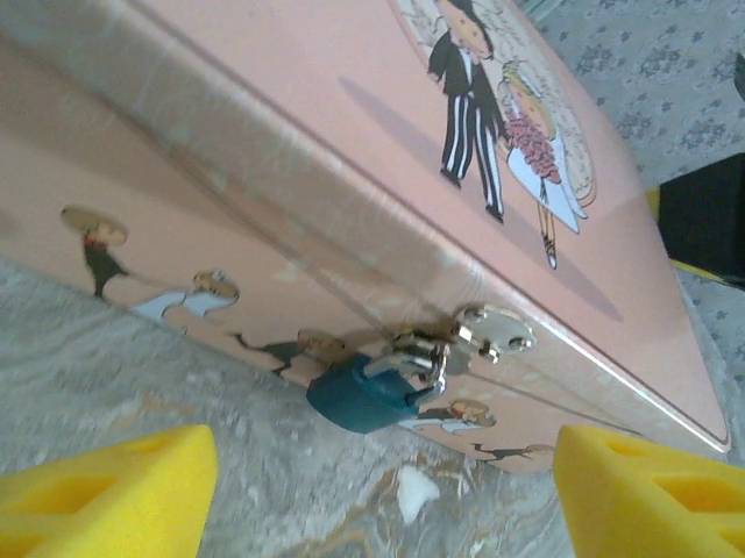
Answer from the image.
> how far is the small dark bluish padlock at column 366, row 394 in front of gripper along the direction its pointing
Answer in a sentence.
The approach depth from the fingertips to the small dark bluish padlock at column 366, row 394 is about 2.9 centimeters.
